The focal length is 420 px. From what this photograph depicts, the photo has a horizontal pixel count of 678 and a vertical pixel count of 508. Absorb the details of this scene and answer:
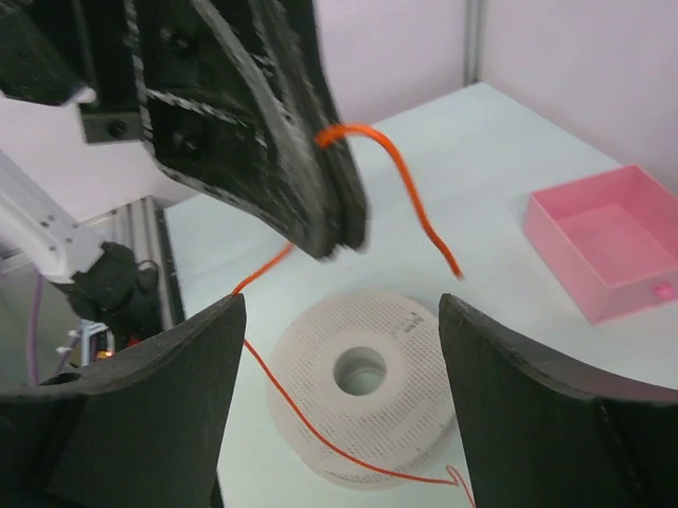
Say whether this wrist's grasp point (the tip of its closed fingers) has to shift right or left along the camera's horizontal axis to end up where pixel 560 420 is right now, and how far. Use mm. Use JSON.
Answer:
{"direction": "right", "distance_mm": 36}

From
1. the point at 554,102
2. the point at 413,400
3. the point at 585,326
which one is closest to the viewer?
the point at 413,400

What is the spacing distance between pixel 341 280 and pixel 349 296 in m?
0.103

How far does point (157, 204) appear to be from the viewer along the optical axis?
82.7 cm

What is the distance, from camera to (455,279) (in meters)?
0.556

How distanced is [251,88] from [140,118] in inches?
2.43

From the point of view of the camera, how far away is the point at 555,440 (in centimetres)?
6.8

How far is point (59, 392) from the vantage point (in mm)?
64

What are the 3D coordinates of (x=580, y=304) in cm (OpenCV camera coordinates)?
(28.2, 5.7, 49.1)

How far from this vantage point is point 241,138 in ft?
0.356

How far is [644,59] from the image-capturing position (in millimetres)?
554

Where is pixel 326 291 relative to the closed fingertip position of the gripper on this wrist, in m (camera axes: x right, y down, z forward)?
(-0.022, 0.032, 0.428)

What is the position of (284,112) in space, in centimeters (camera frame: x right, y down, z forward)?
(-1.3, -3.2, 9.2)

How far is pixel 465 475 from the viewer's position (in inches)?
15.76

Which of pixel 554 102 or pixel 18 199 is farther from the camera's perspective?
pixel 554 102

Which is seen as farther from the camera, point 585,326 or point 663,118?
point 663,118

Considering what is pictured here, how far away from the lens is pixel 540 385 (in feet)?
0.239

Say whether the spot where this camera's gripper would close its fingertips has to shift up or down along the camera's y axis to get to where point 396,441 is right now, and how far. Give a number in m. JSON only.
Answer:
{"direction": "down", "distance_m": 0.149}

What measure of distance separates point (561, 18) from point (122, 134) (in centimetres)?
73.7

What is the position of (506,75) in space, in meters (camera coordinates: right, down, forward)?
(0.322, -0.358, 0.811)

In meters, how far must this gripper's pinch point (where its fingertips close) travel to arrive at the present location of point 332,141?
0.070

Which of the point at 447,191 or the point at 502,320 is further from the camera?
the point at 447,191

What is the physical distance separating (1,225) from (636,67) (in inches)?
31.63

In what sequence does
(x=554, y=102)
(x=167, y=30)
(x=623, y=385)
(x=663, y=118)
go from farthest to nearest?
(x=554, y=102) → (x=663, y=118) → (x=167, y=30) → (x=623, y=385)

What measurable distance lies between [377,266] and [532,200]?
222mm

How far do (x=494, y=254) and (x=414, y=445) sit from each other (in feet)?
0.990

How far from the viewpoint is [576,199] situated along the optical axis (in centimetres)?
56.1
